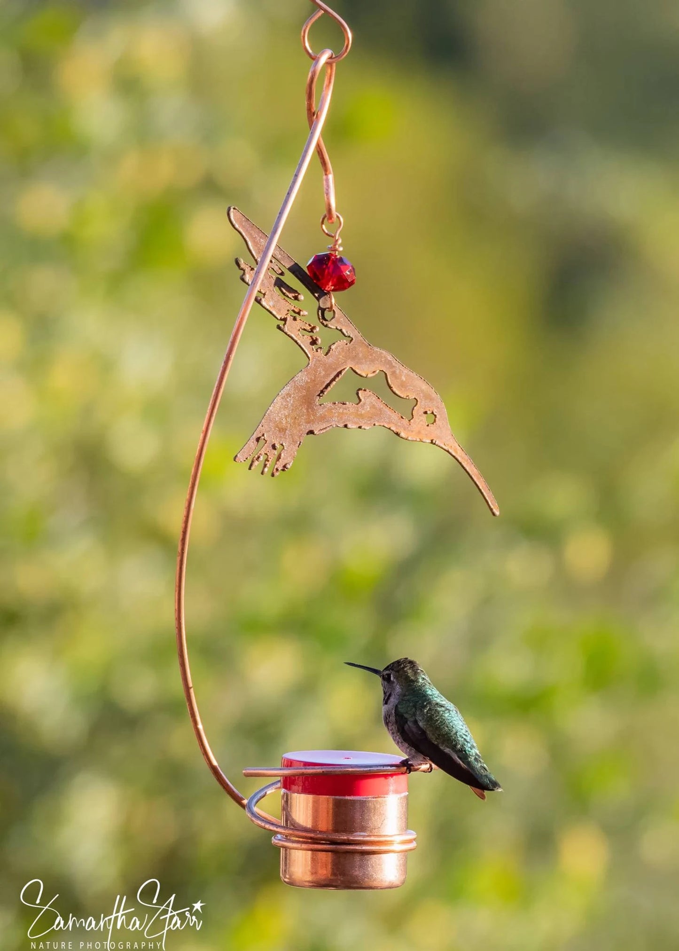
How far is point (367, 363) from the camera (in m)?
6.234
